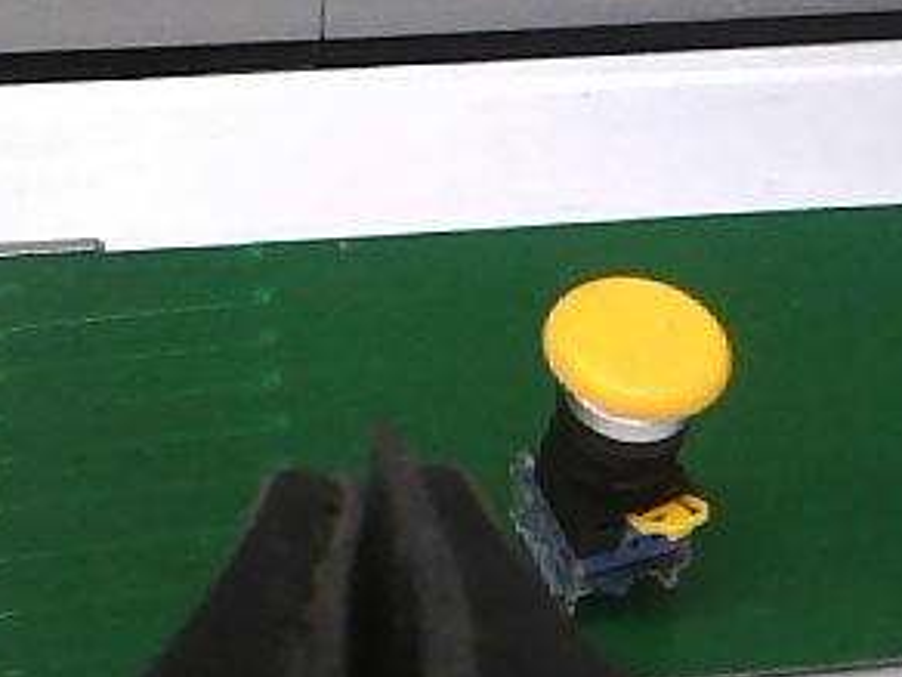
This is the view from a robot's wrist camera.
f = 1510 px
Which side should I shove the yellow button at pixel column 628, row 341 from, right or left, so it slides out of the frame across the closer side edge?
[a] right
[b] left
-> [b] left
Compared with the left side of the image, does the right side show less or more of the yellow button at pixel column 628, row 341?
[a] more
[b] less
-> [a] more
